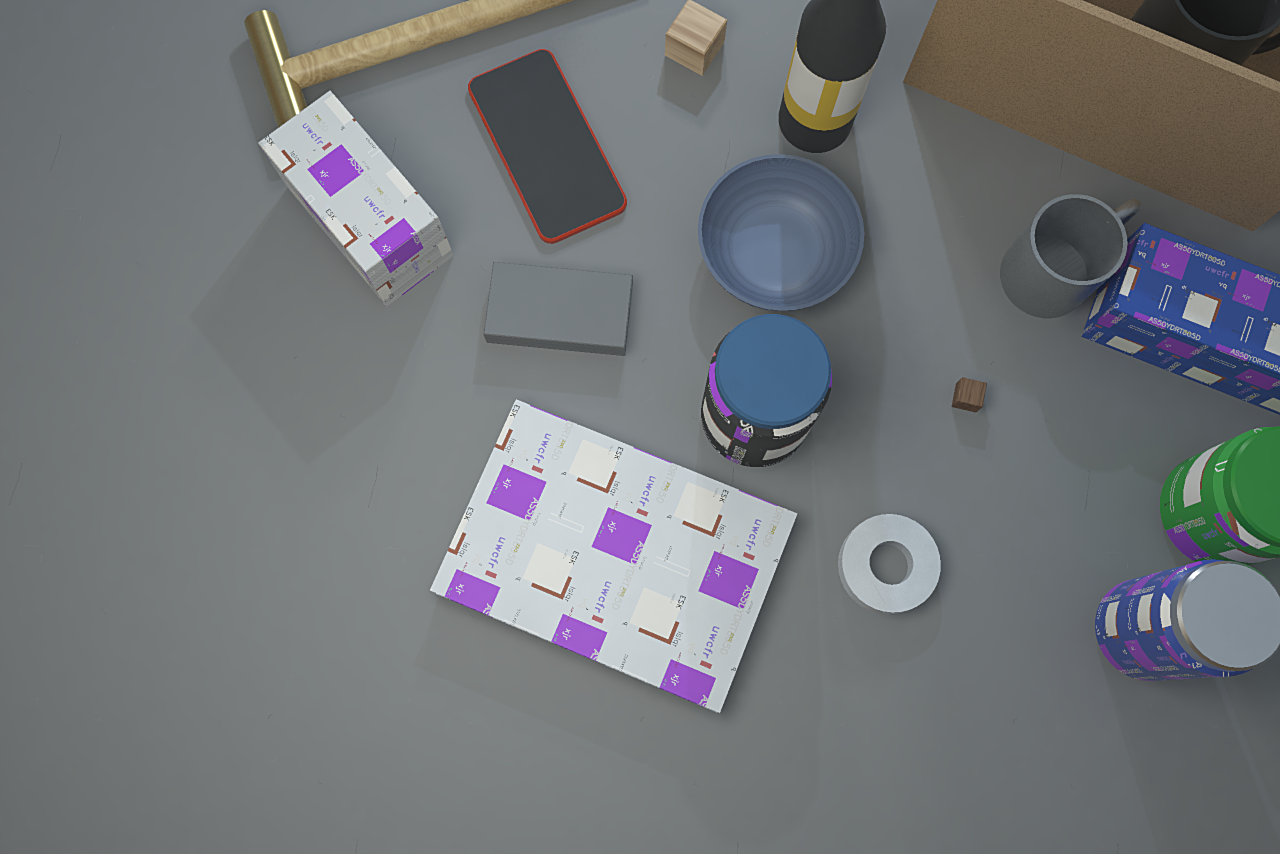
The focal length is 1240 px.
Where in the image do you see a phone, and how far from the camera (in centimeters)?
(547, 146), 98.2 centimeters

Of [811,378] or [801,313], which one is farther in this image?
[801,313]

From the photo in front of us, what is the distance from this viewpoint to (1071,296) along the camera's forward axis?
90.9cm

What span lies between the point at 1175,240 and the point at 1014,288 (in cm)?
11.7

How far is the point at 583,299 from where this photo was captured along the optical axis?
0.937 meters

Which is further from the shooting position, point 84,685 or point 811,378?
point 84,685

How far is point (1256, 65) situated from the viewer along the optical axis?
100.5 cm

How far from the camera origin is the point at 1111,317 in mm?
904

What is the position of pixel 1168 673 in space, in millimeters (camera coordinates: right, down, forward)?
(354, 165, 826)

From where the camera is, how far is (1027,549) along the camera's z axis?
91.9cm

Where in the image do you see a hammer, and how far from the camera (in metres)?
[367,46], 0.983 metres

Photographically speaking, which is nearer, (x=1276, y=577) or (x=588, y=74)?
(x=1276, y=577)

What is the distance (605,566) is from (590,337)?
174 mm

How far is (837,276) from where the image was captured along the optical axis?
944mm

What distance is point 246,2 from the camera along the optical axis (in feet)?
3.342

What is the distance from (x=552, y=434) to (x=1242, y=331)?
503 mm

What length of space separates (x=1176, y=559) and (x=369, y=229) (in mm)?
641

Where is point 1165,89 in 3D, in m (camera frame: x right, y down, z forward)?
(0.369, -0.237, 0.866)

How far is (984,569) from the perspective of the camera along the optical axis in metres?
0.915
